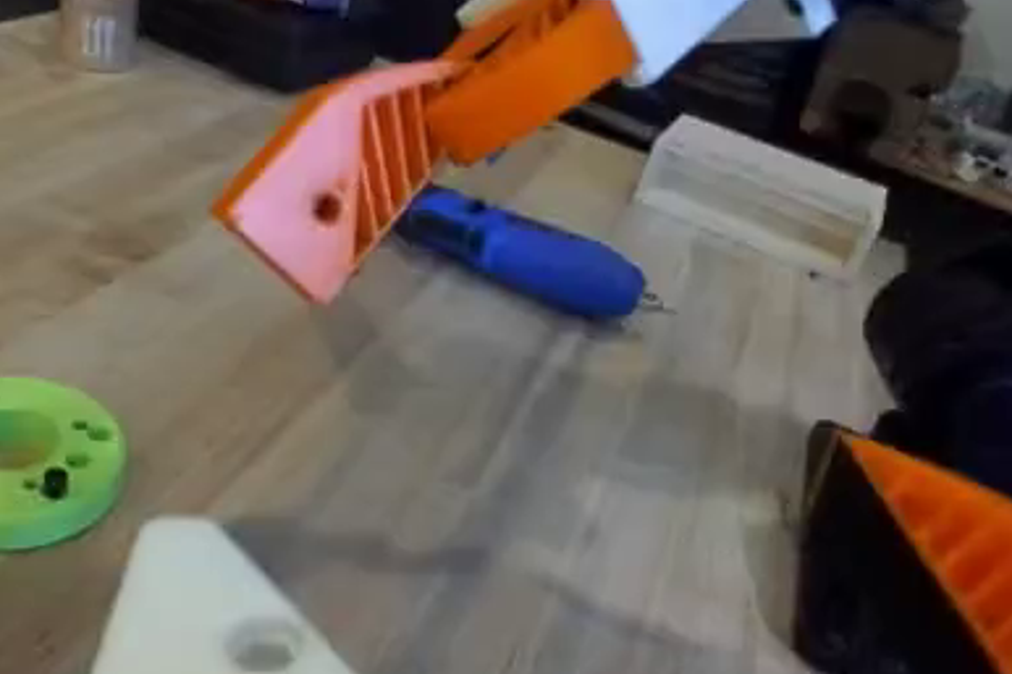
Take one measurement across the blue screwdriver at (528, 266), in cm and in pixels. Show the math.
Real size ~ 4.4 cm
Endpoints: (520, 291), (544, 224)
Size in the image = sqrt((544 - 520)**2 + (291 - 224)**2) = 71 px
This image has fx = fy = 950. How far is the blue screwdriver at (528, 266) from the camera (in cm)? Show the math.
Distance from the camera = focal length * real size / size in the image = 950 * 4.4 / 71 = 58.9 cm
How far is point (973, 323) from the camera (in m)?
0.39
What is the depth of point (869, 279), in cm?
77.5
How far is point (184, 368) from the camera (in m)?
0.47
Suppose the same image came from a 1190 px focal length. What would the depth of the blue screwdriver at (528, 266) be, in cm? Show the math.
Distance from the camera = focal length * real size / size in the image = 1190 * 4.4 / 71 = 73.7 cm
